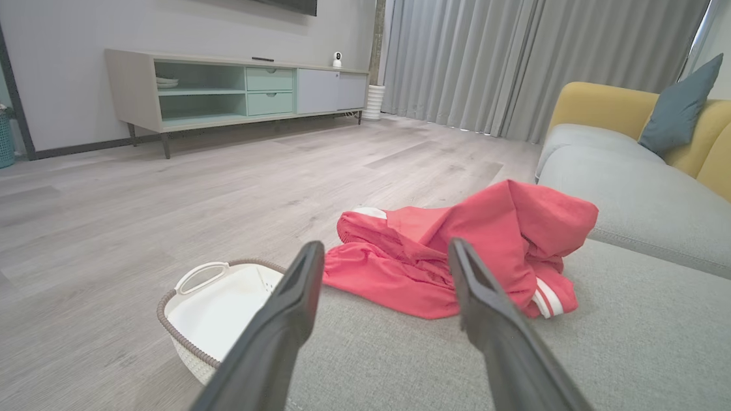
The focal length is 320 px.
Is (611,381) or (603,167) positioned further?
(603,167)

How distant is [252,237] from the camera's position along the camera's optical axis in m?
1.118

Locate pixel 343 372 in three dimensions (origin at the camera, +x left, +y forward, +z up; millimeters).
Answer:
(18, 254, -137)

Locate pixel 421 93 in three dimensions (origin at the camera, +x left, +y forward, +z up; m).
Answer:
(-0.698, 3.977, 1.382)

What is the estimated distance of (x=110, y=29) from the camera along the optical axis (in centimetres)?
164.2

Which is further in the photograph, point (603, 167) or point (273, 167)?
point (273, 167)

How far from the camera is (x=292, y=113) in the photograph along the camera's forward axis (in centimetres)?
241.4

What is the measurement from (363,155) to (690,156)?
1753 millimetres

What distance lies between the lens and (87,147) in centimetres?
170.2

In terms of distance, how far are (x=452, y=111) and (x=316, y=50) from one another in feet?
5.760

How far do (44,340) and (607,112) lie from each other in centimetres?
320.3

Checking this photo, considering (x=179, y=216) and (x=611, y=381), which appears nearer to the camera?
(x=611, y=381)

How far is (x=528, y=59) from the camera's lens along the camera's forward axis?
3308mm

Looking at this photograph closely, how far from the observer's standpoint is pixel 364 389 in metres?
0.241

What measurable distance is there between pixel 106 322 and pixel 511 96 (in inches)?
150.46

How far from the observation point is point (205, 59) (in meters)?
1.765

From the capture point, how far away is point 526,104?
11.247 ft
